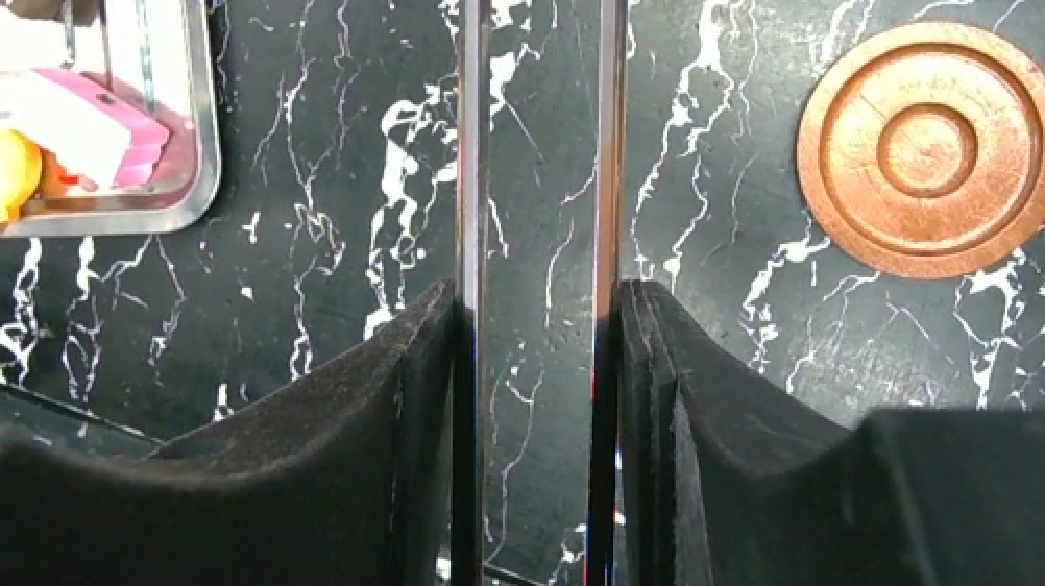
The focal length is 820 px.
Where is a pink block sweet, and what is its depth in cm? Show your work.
Pixel: (105, 140)
Endpoints: (18, 85), (151, 171)
Span in the image = √((151 - 18)² + (171 - 85)²) = 158 px
Real span ≈ 7.4 cm
Depth = focal length × real span / span in the image = 820 × 7.4 / 158 = 38.4 cm
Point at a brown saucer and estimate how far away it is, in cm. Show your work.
Pixel: (933, 130)
Endpoints: (839, 244), (1026, 57)
Span in the image = √((1026 - 839)² + (244 - 57)²) = 264 px
Real span ≈ 10.8 cm
Depth = focal length × real span / span in the image = 820 × 10.8 / 264 = 33.5 cm
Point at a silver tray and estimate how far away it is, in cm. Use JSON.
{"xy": [132, 32], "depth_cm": 42.0}
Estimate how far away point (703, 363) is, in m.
0.100
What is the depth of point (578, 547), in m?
0.403
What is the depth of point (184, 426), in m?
0.437
